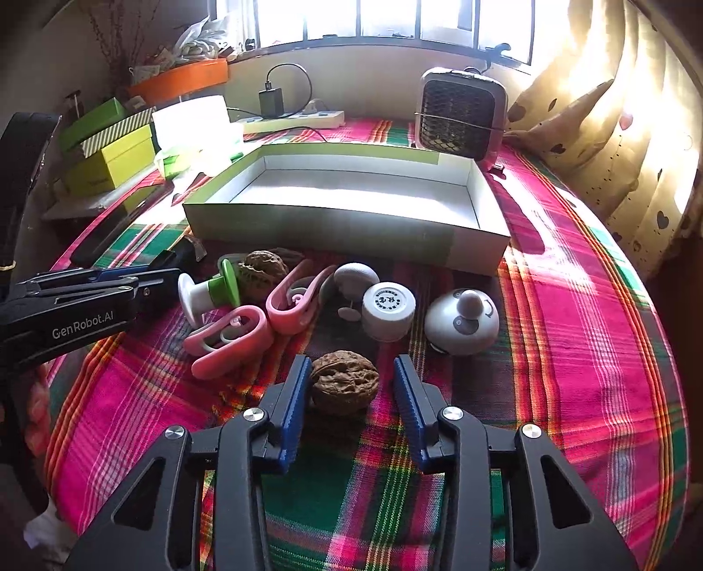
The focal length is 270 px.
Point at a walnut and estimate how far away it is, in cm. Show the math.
Location: (345, 377)
Endpoints: (313, 383), (378, 383)
Apparent size = 378 − 313 = 65 px
Real size ≈ 2.6 cm
Depth = focal length × real size / apparent size = 270 × 2.6 / 65 = 10.8 cm
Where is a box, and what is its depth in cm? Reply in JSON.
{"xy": [399, 203], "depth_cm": 23.0}
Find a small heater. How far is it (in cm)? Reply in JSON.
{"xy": [460, 117], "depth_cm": 25.7}
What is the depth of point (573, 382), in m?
0.111
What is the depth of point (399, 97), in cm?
50.8
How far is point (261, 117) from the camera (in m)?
0.467
